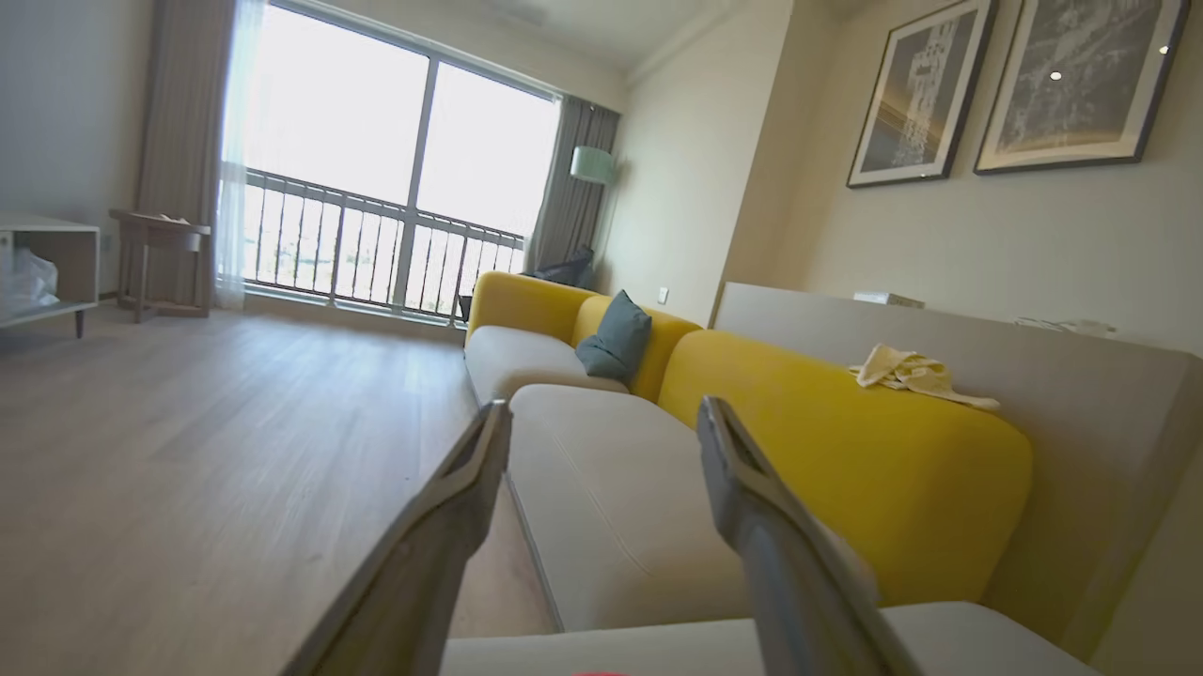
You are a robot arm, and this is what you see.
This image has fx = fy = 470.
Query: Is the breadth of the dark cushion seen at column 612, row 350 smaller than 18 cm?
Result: No.
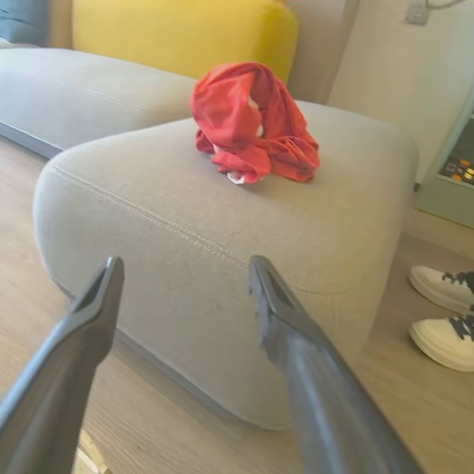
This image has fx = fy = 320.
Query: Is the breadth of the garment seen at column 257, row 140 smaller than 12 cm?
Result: No.
